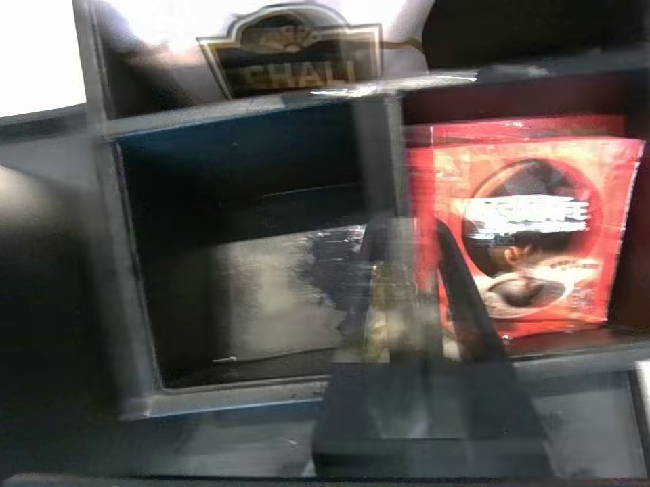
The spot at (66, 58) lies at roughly 23 centimetres from the camera.
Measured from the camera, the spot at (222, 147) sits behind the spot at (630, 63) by 3 centimetres.
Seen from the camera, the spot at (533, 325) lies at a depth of 14 centimetres.
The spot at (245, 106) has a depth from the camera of 12 centimetres.
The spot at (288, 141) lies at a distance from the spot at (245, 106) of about 2 centimetres.
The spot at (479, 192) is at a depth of 14 centimetres.
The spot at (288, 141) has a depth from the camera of 14 centimetres.
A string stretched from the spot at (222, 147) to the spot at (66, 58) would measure 14 centimetres.
